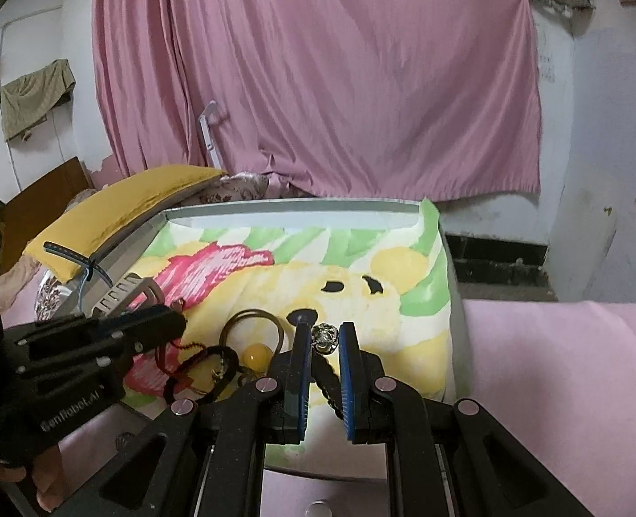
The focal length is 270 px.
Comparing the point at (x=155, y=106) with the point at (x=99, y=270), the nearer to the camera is the point at (x=99, y=270).
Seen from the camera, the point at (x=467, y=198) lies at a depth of 110.6 centimeters.
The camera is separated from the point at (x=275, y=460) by 10.8 centimeters.
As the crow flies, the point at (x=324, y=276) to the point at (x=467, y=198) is 114.7 centimeters.
